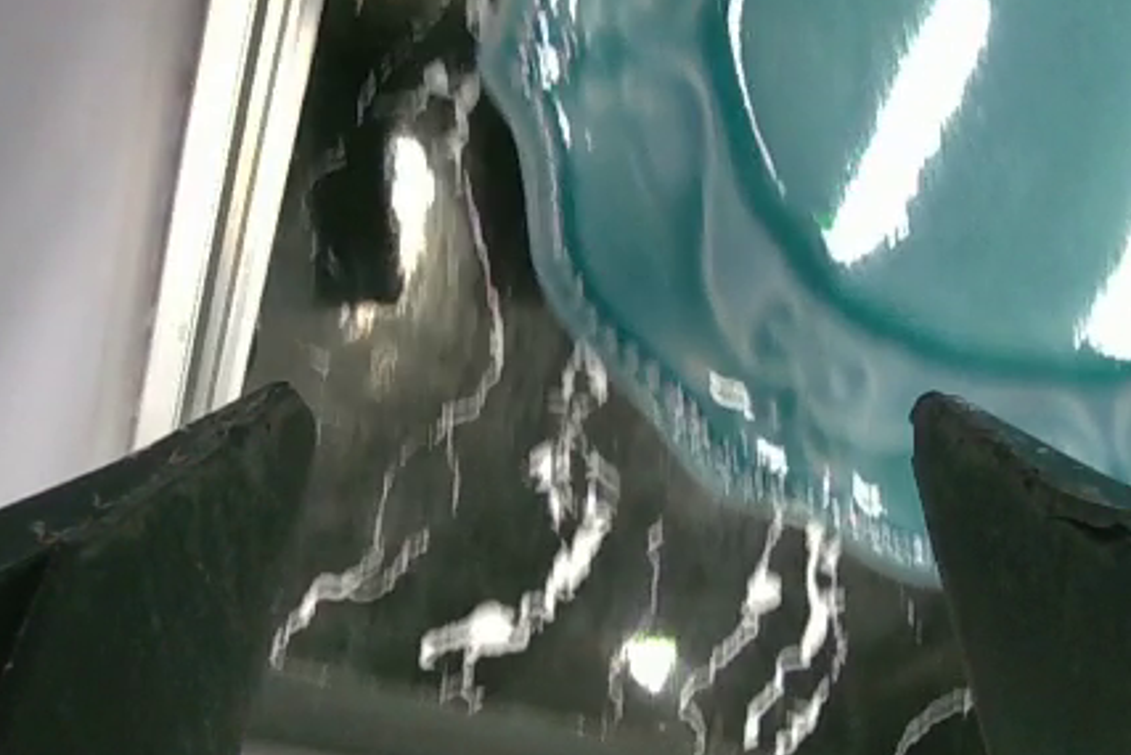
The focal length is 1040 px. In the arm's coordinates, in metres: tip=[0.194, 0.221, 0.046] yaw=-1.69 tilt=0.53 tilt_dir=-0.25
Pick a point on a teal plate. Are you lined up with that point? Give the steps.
Teal plate: pixel (983, 25)
Where the gripper would land: (611, 368)
Gap right in the picture ~ 0.061 m
Gap up in the picture ~ 0.053 m
Picture right, in the arm's axes = (cos(yaw), sin(yaw)) = (cos(-1.69), sin(-1.69)) = (-0.119, -0.993)
Picture up, in the arm's axes = (-sin(yaw), cos(yaw)) = (0.993, -0.119)
Move = gap right * picture right + gap up * picture up = 0.061 * (-0.119, -0.993) + 0.053 * (0.993, -0.119) = (0.045, -0.067) m
New position = tip + move = (0.194, 0.221) + (0.045, -0.067) = (0.239, 0.154) m
Distance to move = sqrt(0.045**2 + (-0.067)**2) = 0.081 m
Lined up (within 0.02 m)? 0.081 >= 0.02, so no
